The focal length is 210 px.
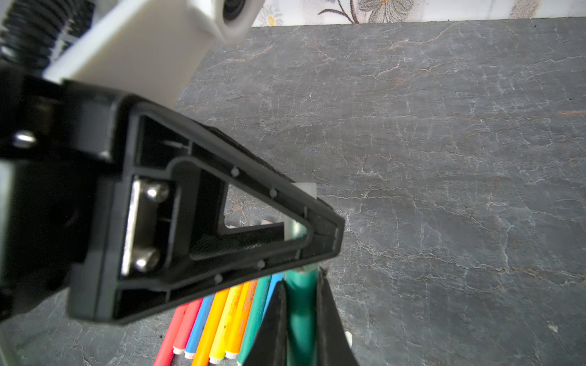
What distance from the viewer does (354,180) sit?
0.27 m

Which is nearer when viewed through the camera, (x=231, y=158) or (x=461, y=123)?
(x=231, y=158)

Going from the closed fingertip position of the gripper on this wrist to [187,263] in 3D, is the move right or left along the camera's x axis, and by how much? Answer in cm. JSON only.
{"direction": "left", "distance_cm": 4.1}

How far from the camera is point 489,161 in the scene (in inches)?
9.23

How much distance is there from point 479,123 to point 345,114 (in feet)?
0.55

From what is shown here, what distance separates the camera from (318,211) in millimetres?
82

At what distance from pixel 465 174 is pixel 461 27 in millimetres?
261

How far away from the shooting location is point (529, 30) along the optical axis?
0.30 metres

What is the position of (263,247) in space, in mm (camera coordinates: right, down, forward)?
(-15, 26, 81)

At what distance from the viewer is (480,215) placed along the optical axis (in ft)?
0.70

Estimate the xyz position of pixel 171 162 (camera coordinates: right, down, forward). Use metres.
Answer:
(-0.040, -0.004, 0.065)

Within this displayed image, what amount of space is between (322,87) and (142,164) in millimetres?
343

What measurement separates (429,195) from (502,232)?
0.07m

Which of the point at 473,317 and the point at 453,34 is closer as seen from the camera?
the point at 473,317

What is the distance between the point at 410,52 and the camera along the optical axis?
344mm

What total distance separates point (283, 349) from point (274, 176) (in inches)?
2.08

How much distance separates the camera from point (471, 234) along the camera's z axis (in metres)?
0.21

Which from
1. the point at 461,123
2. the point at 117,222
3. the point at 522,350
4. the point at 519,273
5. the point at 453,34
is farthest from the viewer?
the point at 453,34

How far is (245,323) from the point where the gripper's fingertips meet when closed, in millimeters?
165

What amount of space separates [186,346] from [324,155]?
0.868ft

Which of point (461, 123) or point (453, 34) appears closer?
point (461, 123)

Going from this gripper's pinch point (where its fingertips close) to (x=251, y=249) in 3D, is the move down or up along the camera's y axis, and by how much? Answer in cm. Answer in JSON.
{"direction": "up", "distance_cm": 2.3}

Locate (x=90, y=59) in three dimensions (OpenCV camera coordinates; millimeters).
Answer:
(-68, -35, 66)

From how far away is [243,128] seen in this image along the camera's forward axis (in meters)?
0.37

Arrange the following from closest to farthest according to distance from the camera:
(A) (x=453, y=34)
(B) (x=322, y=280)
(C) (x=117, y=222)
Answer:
(C) (x=117, y=222)
(B) (x=322, y=280)
(A) (x=453, y=34)

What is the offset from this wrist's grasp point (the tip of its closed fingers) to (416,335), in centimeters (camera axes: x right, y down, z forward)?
(10.4, 8.3, 9.0)

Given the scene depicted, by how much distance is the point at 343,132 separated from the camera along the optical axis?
1.007 feet
